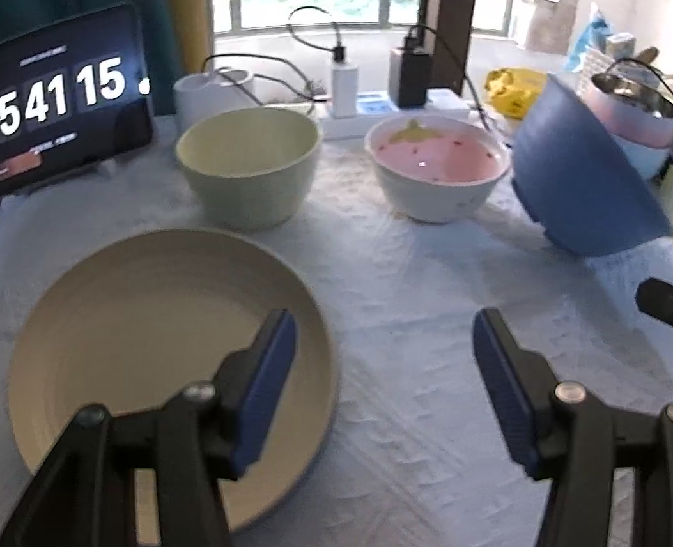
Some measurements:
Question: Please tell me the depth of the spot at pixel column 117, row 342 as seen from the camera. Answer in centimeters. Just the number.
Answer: 22.2

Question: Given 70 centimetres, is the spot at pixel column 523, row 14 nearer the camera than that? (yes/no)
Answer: No.

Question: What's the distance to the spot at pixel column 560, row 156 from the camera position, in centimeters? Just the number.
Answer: 21.8

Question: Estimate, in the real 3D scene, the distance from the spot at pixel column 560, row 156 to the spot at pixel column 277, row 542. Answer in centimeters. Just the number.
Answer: 27.9

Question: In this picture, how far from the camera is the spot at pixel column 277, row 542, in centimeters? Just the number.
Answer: 15.9

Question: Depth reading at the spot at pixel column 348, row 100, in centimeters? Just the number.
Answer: 39.1

